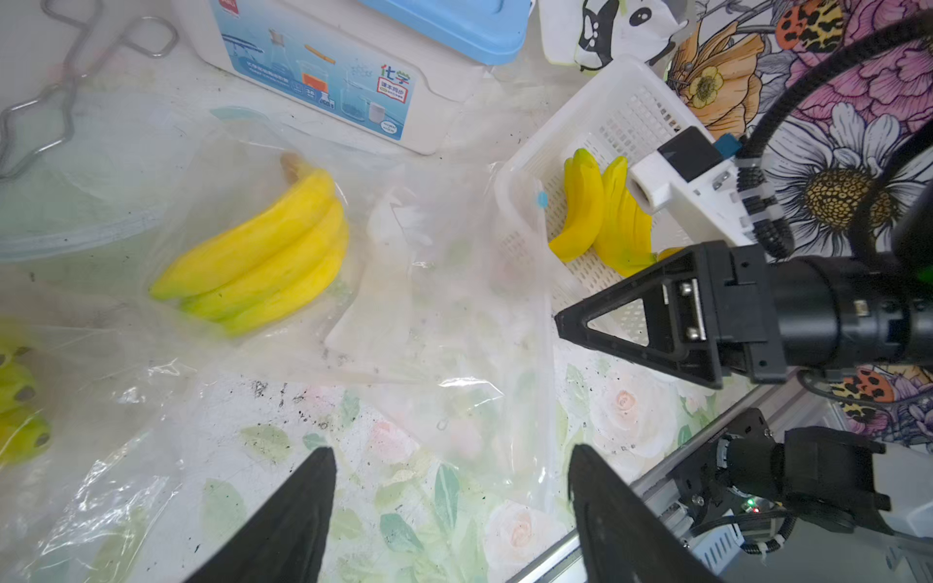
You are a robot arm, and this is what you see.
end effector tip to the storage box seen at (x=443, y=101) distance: 31.8 centimetres
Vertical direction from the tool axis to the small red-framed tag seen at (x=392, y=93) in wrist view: up
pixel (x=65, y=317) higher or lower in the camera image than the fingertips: higher
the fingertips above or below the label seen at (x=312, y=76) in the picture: below
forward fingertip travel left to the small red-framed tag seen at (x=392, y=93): 30.9 centimetres
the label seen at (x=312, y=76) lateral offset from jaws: left: 14.4 centimetres
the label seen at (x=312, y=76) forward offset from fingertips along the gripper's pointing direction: 31.9 centimetres
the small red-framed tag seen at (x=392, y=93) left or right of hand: left
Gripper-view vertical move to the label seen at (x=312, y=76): up
